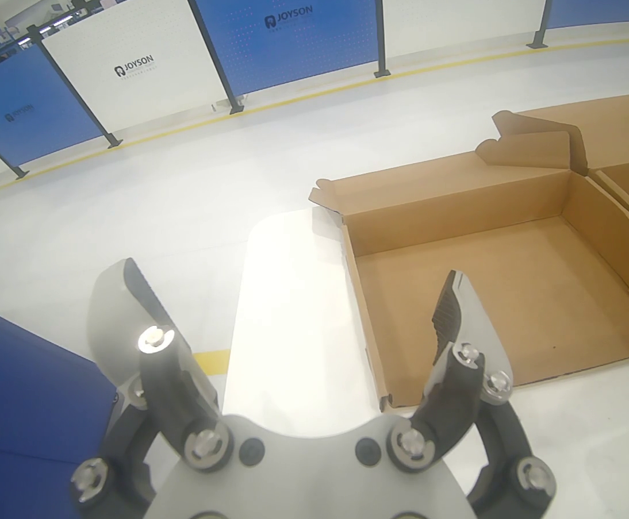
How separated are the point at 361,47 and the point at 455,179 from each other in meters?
2.41

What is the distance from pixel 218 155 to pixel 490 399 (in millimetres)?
2421

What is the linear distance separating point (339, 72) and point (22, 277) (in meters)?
2.88

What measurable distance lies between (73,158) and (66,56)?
39.29 inches

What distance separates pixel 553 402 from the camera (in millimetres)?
250

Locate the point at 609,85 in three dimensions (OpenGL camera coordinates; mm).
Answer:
(1895, 1115, -1660)

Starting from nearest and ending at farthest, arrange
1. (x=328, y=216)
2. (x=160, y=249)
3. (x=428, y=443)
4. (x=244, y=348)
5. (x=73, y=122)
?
(x=428, y=443) → (x=244, y=348) → (x=328, y=216) → (x=160, y=249) → (x=73, y=122)

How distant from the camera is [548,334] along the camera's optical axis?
285 mm

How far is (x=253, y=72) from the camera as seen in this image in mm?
2261

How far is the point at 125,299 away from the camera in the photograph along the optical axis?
0.256 ft

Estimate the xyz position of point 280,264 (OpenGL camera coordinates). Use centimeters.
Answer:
(-5.8, -0.8, -43.6)

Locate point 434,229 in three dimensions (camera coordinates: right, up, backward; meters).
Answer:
(0.183, 0.046, -0.391)

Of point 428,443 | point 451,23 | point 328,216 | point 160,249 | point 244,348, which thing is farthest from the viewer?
point 451,23

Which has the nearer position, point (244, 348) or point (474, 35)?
point (244, 348)

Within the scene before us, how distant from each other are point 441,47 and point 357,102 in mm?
1021

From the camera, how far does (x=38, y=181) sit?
258.4 cm

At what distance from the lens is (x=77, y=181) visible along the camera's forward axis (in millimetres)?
2379

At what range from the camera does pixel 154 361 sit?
2.79 inches

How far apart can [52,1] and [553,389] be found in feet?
12.72

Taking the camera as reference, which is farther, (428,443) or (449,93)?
(449,93)

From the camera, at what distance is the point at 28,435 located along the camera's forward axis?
23.31 inches

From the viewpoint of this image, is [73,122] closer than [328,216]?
No

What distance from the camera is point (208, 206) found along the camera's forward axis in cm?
171.6
